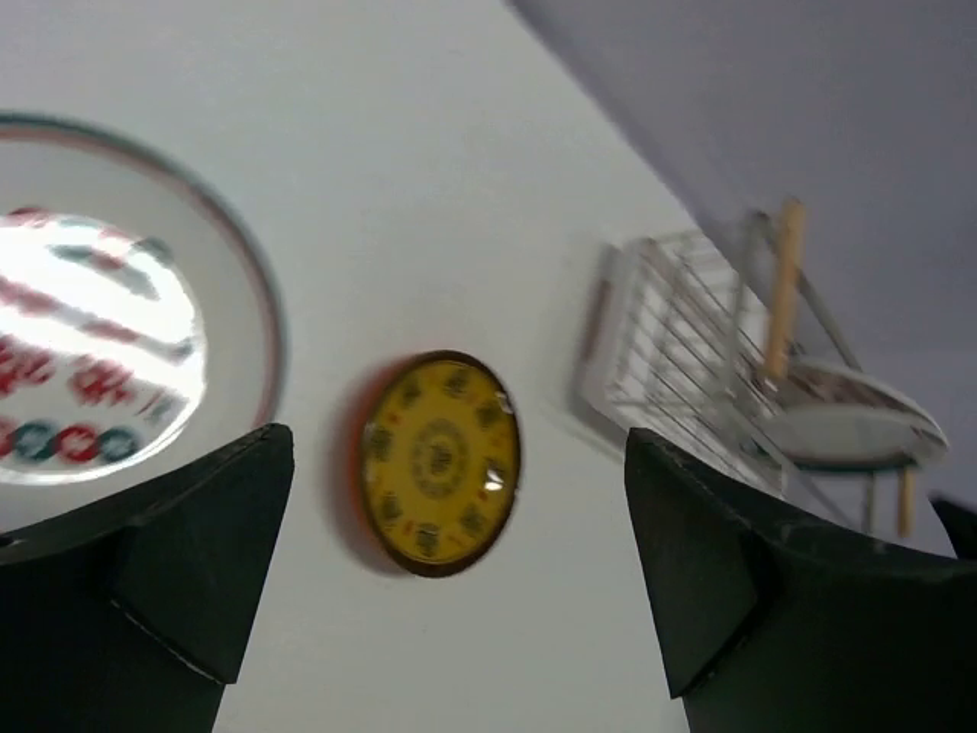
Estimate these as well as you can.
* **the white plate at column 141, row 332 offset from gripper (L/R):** Left 16.5 centimeters
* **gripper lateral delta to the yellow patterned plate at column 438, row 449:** Left 2.2 centimeters
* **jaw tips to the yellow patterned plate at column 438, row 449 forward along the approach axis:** 14.0 centimeters
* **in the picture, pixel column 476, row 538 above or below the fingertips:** Below
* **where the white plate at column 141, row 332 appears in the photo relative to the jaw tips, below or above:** Above
